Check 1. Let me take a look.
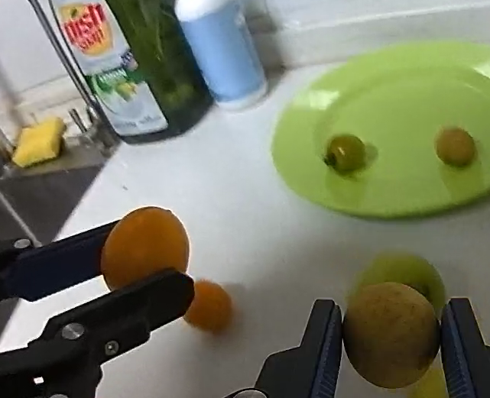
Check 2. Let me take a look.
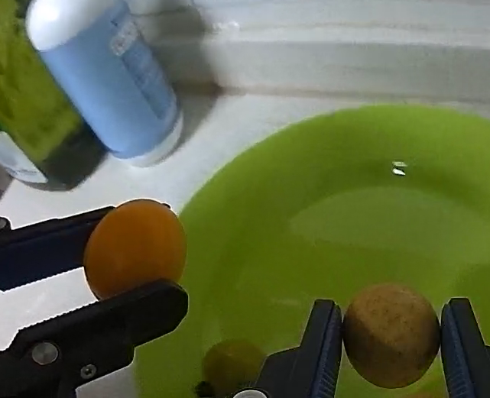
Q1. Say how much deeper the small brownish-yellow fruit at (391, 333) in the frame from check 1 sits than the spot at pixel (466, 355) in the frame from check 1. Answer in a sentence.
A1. The small brownish-yellow fruit at (391, 333) in the frame from check 1 is farther from the camera than the spot at pixel (466, 355) in the frame from check 1 by 0.9 inches.

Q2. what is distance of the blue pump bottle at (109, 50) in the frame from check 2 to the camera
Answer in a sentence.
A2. From where the picture was taken, the blue pump bottle at (109, 50) in the frame from check 2 is about 10.0 inches away.

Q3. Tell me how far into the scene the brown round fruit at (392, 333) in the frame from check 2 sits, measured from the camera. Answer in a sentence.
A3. Seen from the camera, the brown round fruit at (392, 333) in the frame from check 2 lies at a depth of 4.3 inches.

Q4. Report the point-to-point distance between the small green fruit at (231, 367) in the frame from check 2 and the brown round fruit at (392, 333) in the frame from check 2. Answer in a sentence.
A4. Going straight from the small green fruit at (231, 367) in the frame from check 2 to the brown round fruit at (392, 333) in the frame from check 2 covers 3.6 inches.

